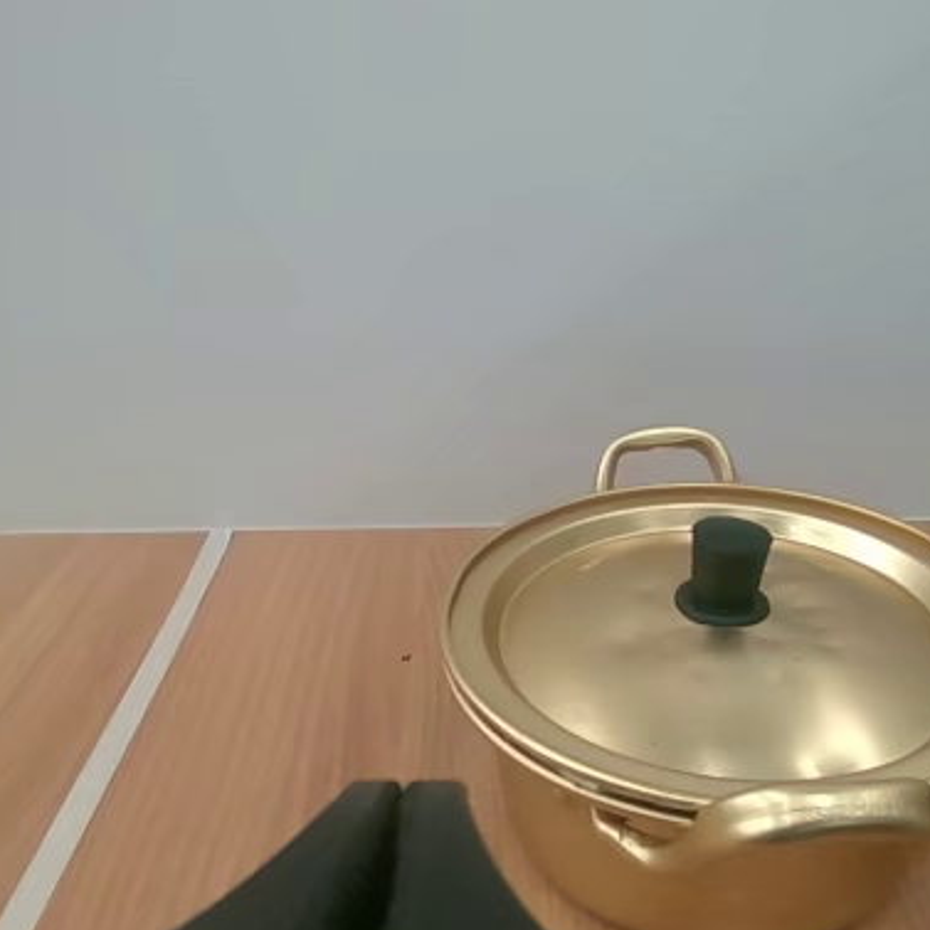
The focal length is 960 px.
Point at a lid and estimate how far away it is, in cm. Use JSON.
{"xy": [684, 645], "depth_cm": 26.9}
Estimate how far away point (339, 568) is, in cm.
46.2
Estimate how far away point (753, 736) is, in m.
0.24
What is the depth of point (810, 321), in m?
0.45
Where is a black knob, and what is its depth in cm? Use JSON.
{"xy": [719, 595], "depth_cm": 27.4}
